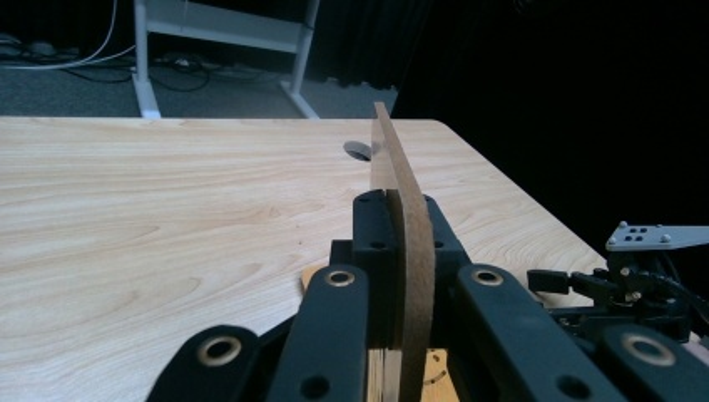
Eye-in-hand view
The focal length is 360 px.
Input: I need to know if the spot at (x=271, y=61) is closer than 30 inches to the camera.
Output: no
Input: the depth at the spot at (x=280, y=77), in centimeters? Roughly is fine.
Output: Roughly 194 centimeters.
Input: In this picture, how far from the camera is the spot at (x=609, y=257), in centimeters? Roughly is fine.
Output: Roughly 30 centimeters.
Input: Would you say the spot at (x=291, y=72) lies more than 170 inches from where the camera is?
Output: no
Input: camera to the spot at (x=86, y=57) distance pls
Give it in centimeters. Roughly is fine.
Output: It's about 149 centimeters away.
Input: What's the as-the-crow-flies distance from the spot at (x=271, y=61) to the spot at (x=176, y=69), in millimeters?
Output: About 467 millimeters apart.
